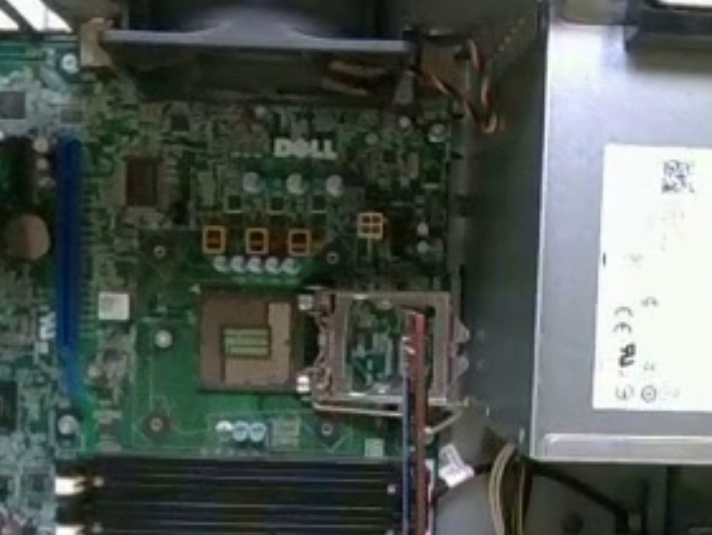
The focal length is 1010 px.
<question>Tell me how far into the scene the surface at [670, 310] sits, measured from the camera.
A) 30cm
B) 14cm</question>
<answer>A</answer>
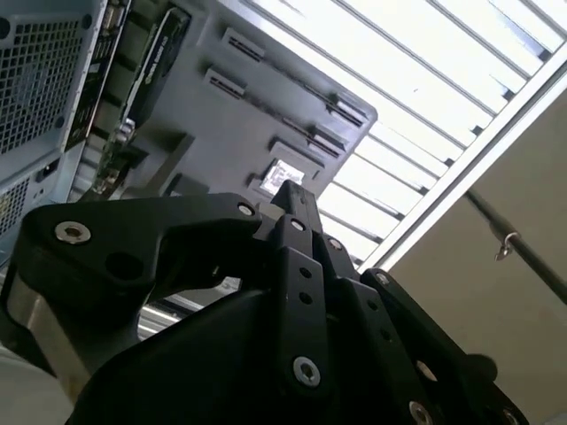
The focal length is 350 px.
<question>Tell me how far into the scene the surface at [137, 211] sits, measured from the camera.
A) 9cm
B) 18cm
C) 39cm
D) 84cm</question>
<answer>A</answer>
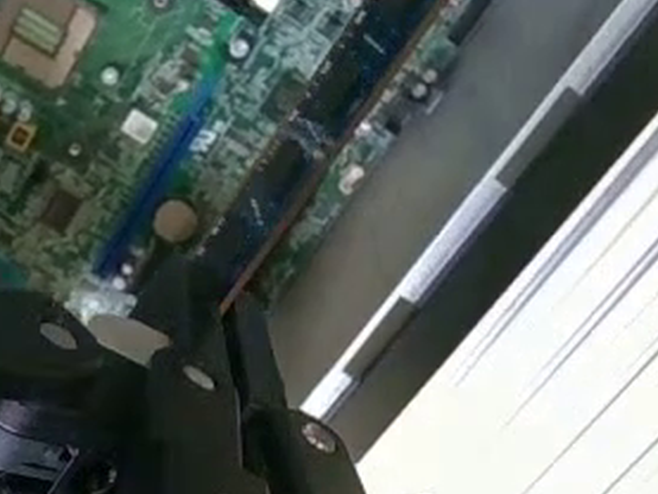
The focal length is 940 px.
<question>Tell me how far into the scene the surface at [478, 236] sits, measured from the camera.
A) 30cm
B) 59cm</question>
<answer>A</answer>
